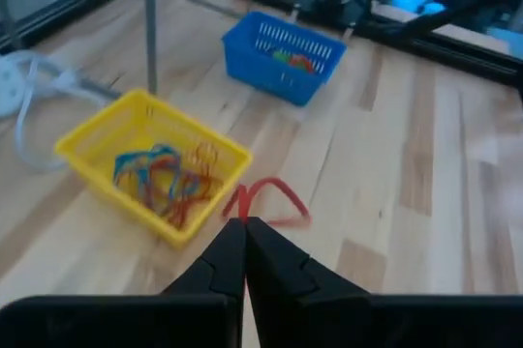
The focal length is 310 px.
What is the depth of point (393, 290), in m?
0.30
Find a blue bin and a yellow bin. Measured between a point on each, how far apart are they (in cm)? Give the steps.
Blue bin: at (261, 34), depth ≈ 49.9 cm
Yellow bin: at (139, 122), depth ≈ 36.2 cm
Gap in the image plane ≈ 23.0 cm
Depth gap = 49.9 − 36.2 = 13.7 cm
Distance = √(gap in the image plane² + depth gap²) = √(23.0² + 13.7²) = 26.8 cm
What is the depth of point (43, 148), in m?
0.35
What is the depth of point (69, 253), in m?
0.28
